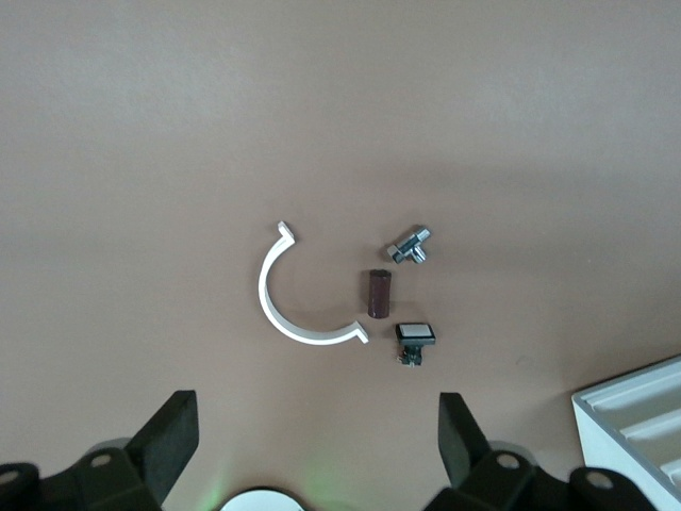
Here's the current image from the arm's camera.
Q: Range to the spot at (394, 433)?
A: The spot at (394, 433) sits about 25.6 inches away.
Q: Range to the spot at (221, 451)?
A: The spot at (221, 451) sits about 25.0 inches away.
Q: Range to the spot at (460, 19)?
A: The spot at (460, 19) sits about 18.5 inches away.
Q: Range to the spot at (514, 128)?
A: The spot at (514, 128) sits about 20.2 inches away.
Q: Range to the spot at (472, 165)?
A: The spot at (472, 165) sits about 20.6 inches away.
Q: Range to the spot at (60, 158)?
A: The spot at (60, 158) sits about 19.0 inches away.
